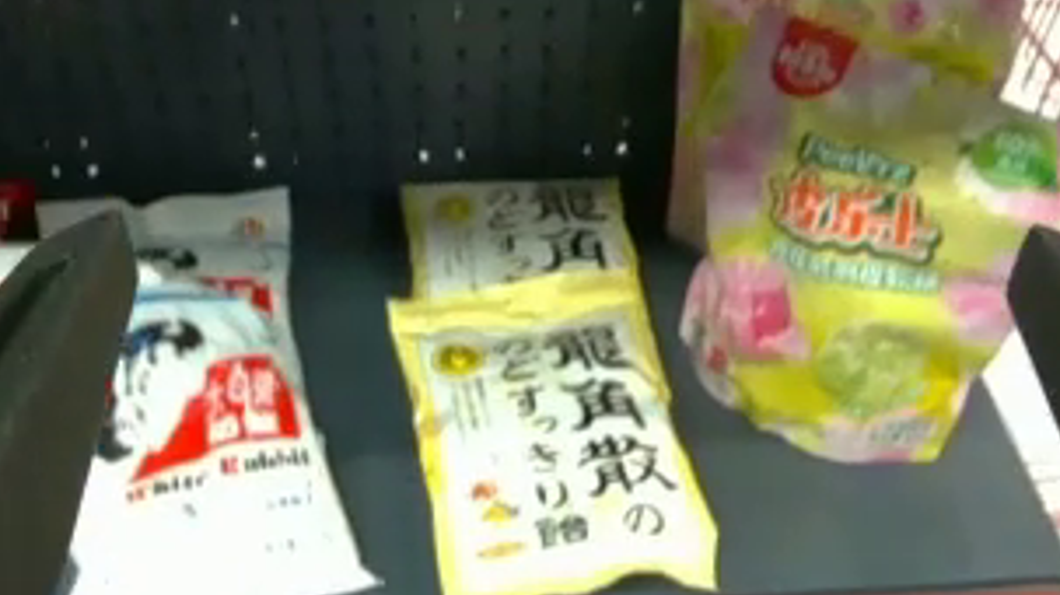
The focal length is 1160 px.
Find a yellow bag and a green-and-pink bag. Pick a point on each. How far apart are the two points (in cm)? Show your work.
Yellow bag: at (550, 432), depth ~ 53.1 cm
Green-and-pink bag: at (865, 187), depth ~ 48.3 cm
Gap in the image plane ~ 16.8 cm
Depth gap = 53.1 - 48.3 = 4.8 cm
Total distance = sqrt(gap in the image plane**2 + depth gap**2) = sqrt(16.8**2 + 4.8**2) = 17.5 cm
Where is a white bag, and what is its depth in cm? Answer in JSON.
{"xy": [201, 449], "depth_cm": 48.8}
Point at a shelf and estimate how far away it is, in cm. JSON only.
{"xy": [918, 537], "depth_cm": 52.6}
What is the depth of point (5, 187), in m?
0.63
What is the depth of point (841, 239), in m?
0.50
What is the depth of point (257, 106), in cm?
62.0
